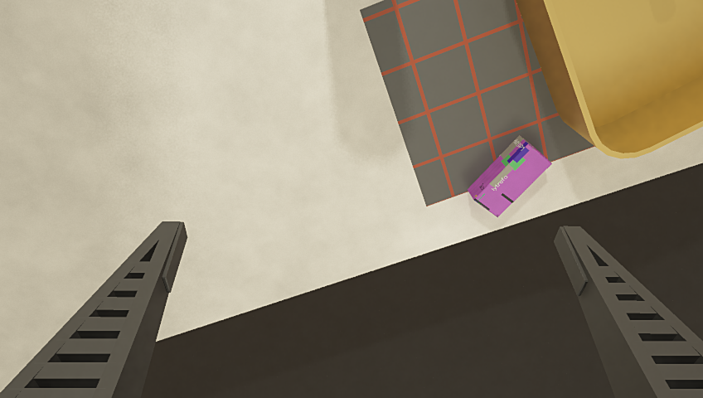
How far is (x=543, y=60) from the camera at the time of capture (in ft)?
1.462

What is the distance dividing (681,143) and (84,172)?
57.6 centimetres

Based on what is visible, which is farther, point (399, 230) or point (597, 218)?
point (597, 218)

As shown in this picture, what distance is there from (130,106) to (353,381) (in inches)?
22.07

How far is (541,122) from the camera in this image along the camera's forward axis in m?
0.489

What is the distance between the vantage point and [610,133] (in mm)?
478

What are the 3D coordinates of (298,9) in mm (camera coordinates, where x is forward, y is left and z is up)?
(422, 44, 155)

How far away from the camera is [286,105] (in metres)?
0.460

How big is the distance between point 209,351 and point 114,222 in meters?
0.568

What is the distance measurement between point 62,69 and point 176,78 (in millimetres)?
91

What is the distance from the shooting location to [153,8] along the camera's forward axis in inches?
16.23

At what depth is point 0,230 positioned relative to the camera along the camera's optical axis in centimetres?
49.4

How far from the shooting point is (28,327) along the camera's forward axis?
553mm

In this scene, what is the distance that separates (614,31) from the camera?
0.451m

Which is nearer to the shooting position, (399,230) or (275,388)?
(399,230)

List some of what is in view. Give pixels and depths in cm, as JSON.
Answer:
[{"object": "box", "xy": [508, 177], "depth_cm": 48.8}]

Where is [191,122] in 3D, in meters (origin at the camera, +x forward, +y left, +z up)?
(0.460, 0.143, 0.068)
